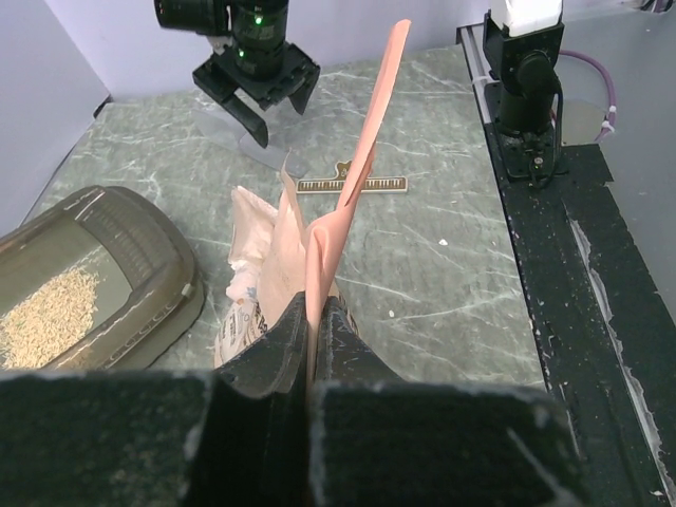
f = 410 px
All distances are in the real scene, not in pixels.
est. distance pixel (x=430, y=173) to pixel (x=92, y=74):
72.4 cm
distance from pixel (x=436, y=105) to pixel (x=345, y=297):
34.7 cm
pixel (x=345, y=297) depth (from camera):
45.4 cm
